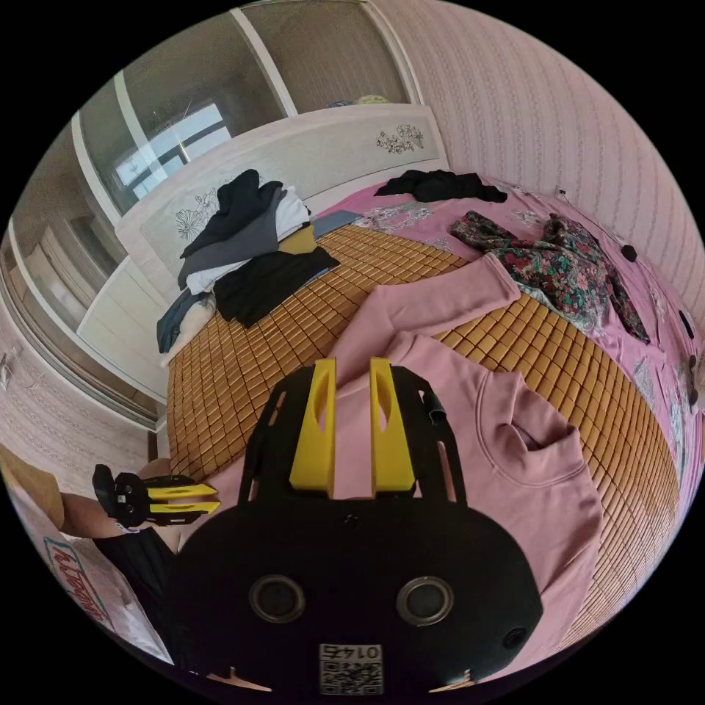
viewer distance to pixel 490,396	280 millimeters
nearest pick (pixel 512,337, pixel 490,499)	Pixel 490,499
more remote of pixel 300,316 and pixel 315,459	Pixel 300,316
pixel 490,499 to pixel 299,457 dist	305 millimeters
pixel 378,195 distance to camera	1010 millimeters
camera range to pixel 299,457	66 millimeters
